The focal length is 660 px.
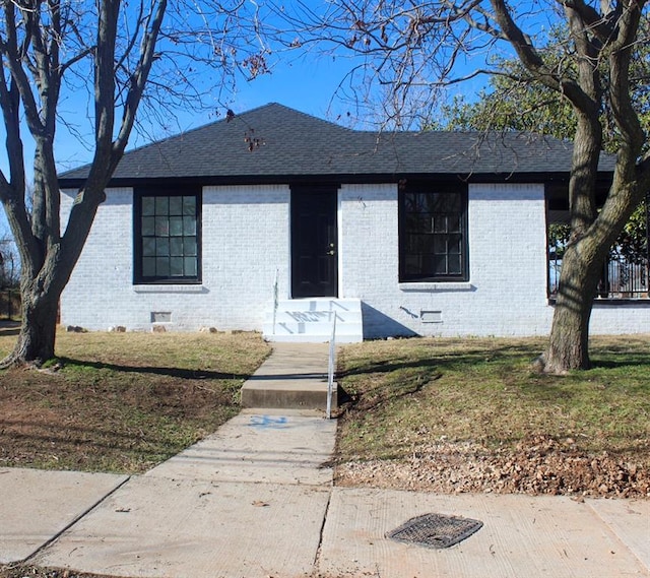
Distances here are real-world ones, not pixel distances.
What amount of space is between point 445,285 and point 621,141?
6.36 meters

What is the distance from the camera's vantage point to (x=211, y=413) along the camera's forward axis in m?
7.38

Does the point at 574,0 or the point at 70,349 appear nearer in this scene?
the point at 574,0

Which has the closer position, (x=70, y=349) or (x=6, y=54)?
(x=6, y=54)

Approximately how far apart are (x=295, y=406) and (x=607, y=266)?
10377 mm

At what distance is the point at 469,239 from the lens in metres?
13.9

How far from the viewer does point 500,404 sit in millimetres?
6699

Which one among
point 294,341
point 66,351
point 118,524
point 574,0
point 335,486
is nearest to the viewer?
point 118,524

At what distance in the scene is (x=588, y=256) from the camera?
7.60 metres

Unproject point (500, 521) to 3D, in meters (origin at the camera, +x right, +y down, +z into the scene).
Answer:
(1.20, 1.59, 4.48)

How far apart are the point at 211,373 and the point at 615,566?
20.3ft

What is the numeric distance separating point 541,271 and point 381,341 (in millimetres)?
3900

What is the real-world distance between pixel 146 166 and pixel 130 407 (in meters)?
8.67

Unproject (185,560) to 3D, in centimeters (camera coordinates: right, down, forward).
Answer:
(-82, 159, 383)

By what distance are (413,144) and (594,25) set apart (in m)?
8.38

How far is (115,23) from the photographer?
26.9ft

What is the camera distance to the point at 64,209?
47.3 ft

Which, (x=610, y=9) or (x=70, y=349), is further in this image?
(x=70, y=349)

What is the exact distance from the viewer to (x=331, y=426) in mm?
7059

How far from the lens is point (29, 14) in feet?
26.7

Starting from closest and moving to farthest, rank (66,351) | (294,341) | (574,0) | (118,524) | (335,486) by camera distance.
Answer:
(118,524) < (335,486) < (574,0) < (66,351) < (294,341)

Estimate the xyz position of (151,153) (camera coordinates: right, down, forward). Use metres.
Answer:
(-3.99, -3.11, 15.10)

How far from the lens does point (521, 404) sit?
6625 mm
